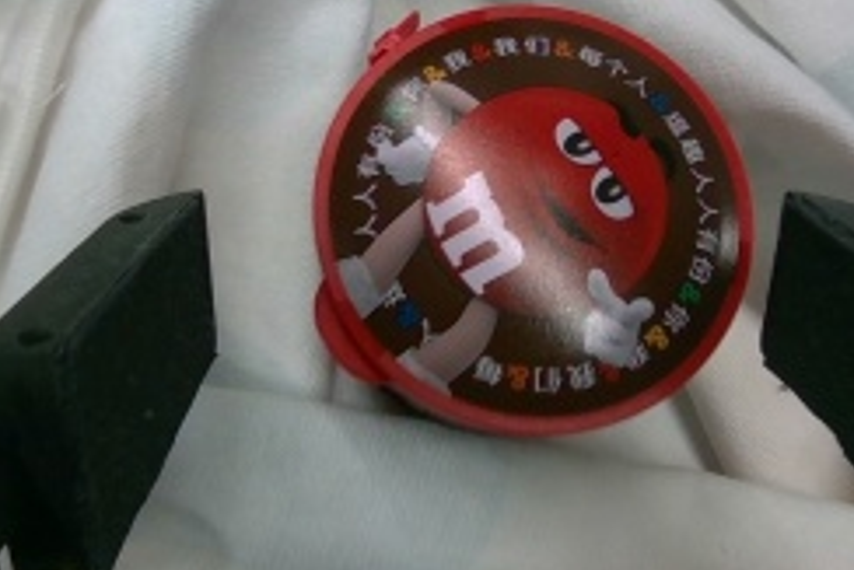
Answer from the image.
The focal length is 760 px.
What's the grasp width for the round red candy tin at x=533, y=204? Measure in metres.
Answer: approximately 0.063 m
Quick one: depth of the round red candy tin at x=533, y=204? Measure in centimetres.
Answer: approximately 10.7 cm
